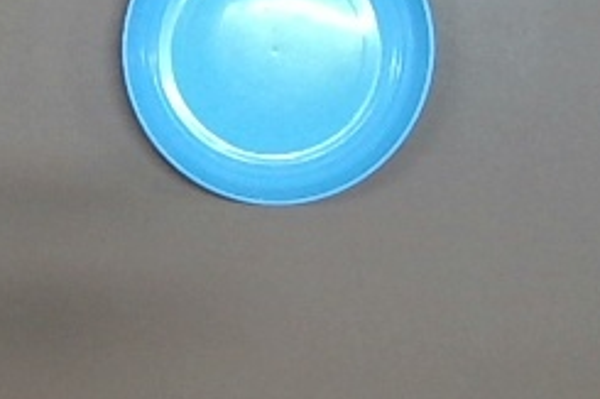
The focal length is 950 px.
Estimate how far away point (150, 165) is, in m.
0.63
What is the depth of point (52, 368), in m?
0.65
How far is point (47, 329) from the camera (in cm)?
64.3
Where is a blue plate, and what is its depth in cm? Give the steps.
Pixel: (277, 25)
Edges: (123, 48), (432, 48)
Size in pixels = 432 - 123 = 309 px
Physical size ≈ 19.7 cm
Distance = focal length · physical size / size in pixels = 950 · 19.7 / 309 = 60.6 cm
